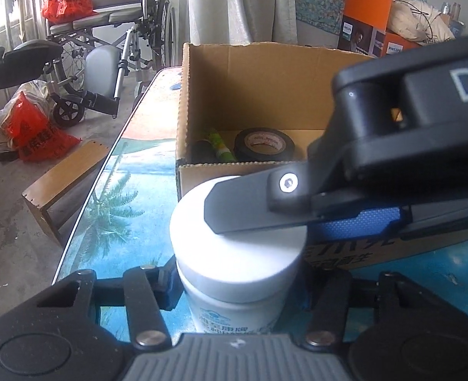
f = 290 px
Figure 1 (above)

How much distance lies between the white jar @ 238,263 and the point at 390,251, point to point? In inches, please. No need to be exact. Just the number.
7

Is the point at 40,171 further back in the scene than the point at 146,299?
yes

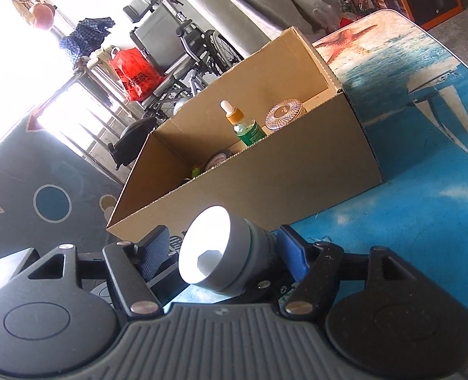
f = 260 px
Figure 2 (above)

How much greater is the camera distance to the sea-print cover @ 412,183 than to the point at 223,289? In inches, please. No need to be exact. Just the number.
3

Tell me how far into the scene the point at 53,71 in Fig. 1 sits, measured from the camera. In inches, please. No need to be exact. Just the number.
43

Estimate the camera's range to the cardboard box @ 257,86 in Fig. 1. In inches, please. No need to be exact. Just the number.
13

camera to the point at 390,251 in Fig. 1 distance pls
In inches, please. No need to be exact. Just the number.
8

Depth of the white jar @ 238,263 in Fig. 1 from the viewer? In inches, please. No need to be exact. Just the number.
4

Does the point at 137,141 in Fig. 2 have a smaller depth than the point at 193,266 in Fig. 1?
no

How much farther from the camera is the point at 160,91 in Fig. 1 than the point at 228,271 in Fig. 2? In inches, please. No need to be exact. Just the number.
13

